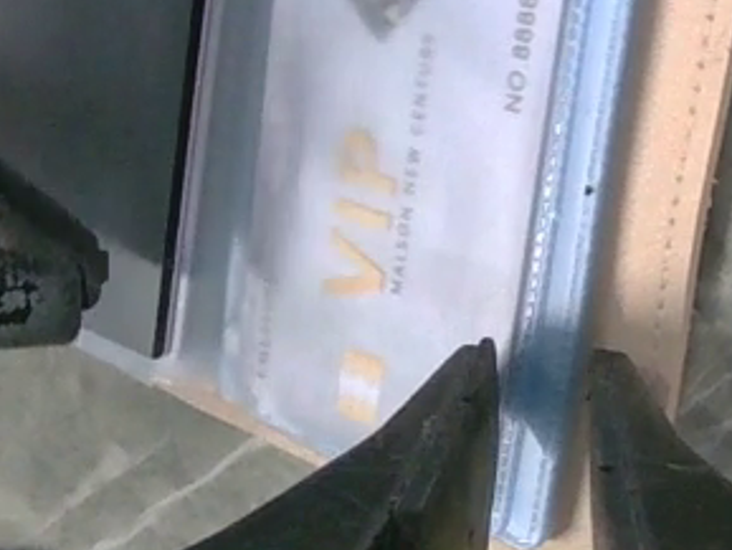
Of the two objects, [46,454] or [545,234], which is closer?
[545,234]

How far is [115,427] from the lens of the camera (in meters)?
0.23

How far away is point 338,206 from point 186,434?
68 mm

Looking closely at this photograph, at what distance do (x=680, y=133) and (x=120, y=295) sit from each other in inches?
4.31

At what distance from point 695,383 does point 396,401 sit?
47 mm

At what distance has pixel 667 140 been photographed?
138 mm

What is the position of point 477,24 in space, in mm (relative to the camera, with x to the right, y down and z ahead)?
(15, -34, 149)

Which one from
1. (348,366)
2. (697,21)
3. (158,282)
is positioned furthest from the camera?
(158,282)

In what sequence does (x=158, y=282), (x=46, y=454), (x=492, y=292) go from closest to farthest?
1. (x=492, y=292)
2. (x=158, y=282)
3. (x=46, y=454)

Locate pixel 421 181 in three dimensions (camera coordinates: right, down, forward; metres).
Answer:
(0.008, -0.013, 0.159)

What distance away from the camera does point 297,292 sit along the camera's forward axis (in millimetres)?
180

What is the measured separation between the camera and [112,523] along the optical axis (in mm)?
236

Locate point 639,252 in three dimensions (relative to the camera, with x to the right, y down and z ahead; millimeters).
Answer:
(36, -3, 142)

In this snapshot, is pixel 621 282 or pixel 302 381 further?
pixel 302 381

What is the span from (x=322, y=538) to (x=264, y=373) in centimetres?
10.3

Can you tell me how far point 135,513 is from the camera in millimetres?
231

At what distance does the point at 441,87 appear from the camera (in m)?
0.15

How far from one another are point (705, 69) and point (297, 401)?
86mm

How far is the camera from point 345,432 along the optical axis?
0.581ft

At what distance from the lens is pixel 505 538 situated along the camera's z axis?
0.16 metres

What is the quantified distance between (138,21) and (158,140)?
0.02 meters

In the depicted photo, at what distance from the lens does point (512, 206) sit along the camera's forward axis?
0.15 meters

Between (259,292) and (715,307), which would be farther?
(259,292)
